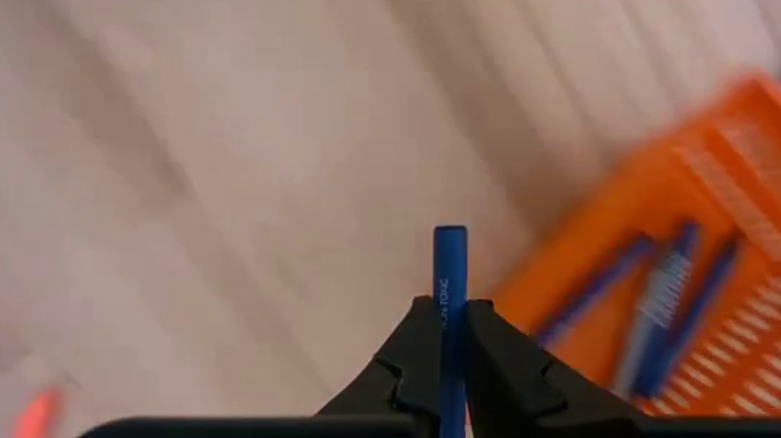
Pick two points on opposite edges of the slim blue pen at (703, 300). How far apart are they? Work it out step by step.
Physical size ≈ 8.1 cm
Opposite edges: (642, 393), (738, 248)
Apparent size = sqrt((738 - 642)^2 + (393 - 248)^2) = 174 px
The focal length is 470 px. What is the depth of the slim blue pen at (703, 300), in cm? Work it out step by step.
Depth = focal length * physical size / apparent size = 470 * 8.1 / 174 = 21.9 cm
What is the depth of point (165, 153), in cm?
19.0
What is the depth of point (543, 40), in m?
0.20
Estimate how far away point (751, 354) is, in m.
0.20
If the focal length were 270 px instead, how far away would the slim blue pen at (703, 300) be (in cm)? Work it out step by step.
Depth = focal length * physical size / apparent size = 270 * 8.1 / 174 = 12.6 cm
